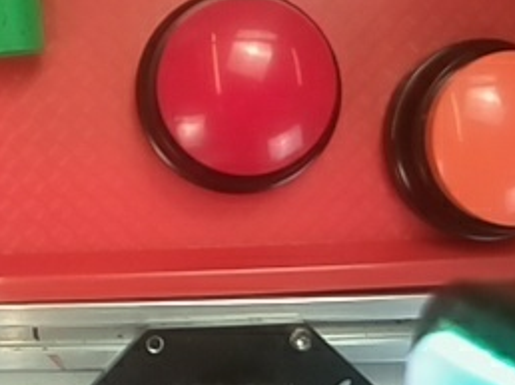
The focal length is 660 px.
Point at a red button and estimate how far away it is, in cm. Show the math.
Pixel: (240, 88)
Edge pixels: (166, 18), (309, 161)
Size in the image = √((309 − 166)² + (161 − 18)²) = 202 px
Actual size ≈ 8.1 cm
Distance = focal length × actual size ÷ size in the image = 660 × 8.1 ÷ 202 = 26.5 cm
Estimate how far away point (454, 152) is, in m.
0.26
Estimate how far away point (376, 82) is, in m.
0.29
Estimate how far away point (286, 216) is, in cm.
28.6
